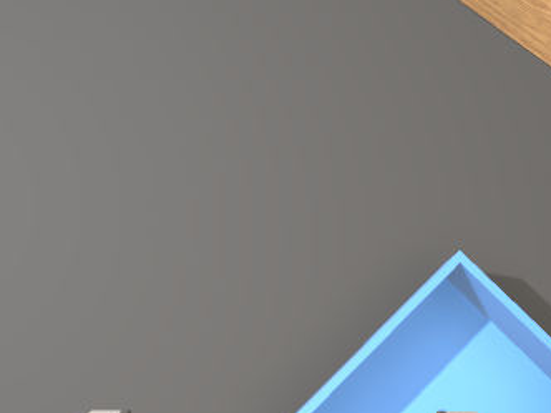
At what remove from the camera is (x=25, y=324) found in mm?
532

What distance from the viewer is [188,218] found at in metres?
0.54

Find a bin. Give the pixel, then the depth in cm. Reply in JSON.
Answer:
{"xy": [417, 377], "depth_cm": 50.7}

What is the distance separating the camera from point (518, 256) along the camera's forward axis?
523 mm

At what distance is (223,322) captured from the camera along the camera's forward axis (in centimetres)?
52.5

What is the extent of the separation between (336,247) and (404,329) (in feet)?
0.23

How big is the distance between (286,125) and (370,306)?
140 mm

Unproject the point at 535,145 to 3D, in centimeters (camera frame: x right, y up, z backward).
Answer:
(18.1, 4.3, -53.8)

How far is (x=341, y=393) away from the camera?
1.665 ft

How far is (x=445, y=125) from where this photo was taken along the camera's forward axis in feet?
1.79

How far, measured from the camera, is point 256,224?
0.54 meters

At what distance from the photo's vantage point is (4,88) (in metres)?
0.57

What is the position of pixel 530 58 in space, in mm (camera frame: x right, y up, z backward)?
(182, 106, -551)
